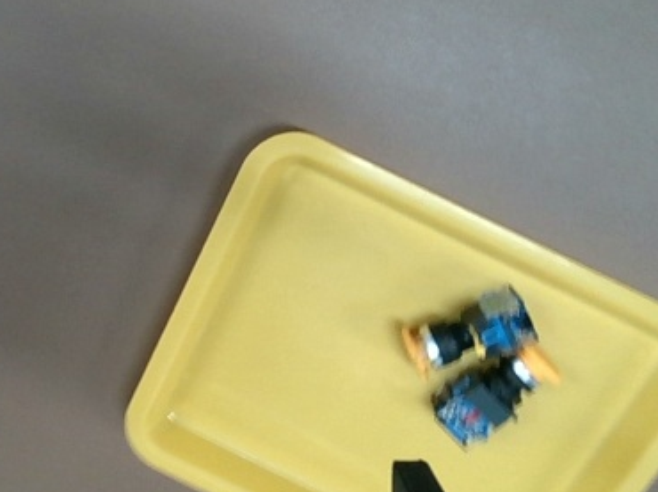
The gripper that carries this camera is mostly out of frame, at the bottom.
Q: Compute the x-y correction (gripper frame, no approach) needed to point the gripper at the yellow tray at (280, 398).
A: The gripper should go 0.046 meters to the right and 0.107 meters down.
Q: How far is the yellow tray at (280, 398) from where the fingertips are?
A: 0.346 meters from the fingertips.
